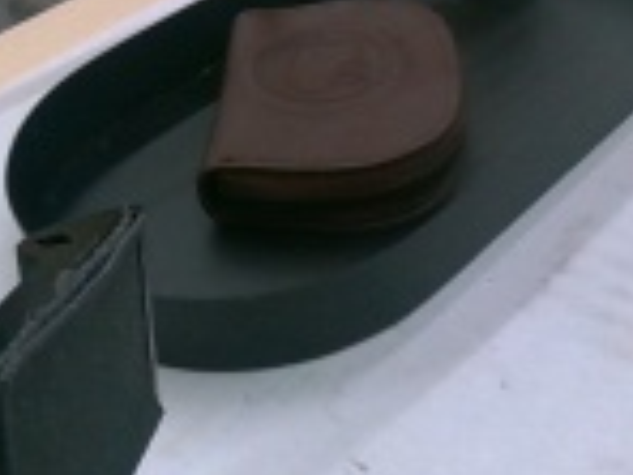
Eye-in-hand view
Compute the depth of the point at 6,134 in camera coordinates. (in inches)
about 15 inches

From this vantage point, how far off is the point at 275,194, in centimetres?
about 30 centimetres

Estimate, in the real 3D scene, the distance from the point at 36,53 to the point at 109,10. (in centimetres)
about 5 centimetres

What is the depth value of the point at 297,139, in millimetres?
about 301 millimetres

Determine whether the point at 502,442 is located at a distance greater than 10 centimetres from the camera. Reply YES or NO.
YES

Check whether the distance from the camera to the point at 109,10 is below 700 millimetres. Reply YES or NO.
YES

